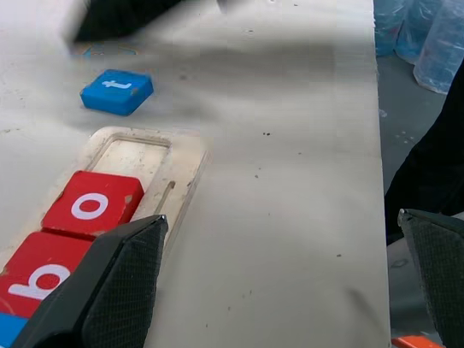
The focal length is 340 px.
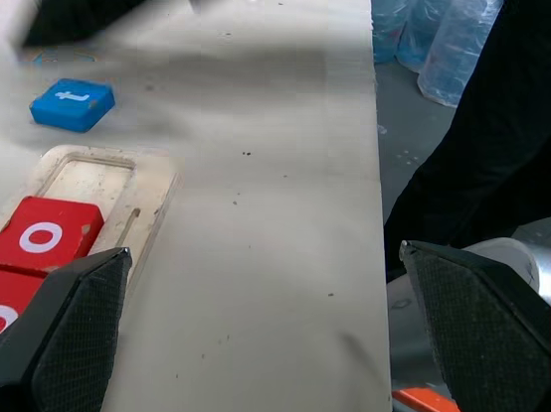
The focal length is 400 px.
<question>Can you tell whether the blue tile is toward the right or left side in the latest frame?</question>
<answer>left</answer>
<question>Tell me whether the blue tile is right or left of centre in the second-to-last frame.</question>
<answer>left</answer>
